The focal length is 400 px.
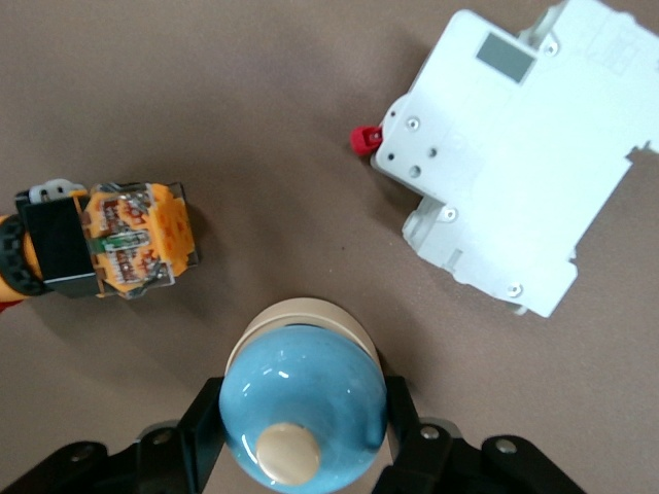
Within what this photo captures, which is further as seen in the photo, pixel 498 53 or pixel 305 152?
pixel 305 152

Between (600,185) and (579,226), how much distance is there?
0.039 ft

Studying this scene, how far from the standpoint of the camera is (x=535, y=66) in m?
0.100

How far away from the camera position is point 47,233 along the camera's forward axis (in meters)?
0.120

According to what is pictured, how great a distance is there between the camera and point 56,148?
0.145 metres

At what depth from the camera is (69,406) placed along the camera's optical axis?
0.544 ft

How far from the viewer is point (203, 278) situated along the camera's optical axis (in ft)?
0.499

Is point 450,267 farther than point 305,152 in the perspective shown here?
No

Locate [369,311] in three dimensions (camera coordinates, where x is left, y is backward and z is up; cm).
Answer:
(-1.4, -15.1, -2.4)

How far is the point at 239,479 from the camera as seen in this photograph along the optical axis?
168 mm

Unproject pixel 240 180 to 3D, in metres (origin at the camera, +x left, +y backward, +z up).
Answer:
(0.033, -0.144, 0.025)

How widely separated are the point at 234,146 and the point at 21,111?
0.259 ft

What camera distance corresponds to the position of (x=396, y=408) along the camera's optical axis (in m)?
0.130

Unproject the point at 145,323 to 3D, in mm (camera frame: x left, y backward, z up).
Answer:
(74, -157, -30)

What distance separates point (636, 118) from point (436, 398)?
114mm

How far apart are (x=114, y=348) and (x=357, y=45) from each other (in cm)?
14.8

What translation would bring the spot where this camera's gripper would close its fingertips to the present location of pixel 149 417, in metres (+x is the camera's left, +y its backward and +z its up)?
(0.065, -0.001, -0.011)

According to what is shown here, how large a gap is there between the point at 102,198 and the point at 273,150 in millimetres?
57

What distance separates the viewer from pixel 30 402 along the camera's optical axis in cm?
16.6

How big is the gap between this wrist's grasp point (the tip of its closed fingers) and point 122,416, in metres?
0.078

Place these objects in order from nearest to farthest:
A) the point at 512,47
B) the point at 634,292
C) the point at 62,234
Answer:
the point at 512,47 < the point at 62,234 < the point at 634,292

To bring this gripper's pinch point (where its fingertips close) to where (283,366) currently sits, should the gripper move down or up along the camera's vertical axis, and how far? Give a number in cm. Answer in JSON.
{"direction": "up", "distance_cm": 2.3}

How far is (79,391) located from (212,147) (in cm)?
11.6

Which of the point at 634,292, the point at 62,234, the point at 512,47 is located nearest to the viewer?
the point at 512,47

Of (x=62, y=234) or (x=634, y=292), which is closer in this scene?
(x=62, y=234)

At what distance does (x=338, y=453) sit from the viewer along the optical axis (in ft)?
0.405

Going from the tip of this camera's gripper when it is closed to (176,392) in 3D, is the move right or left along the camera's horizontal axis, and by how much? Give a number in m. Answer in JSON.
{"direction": "left", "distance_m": 0.053}
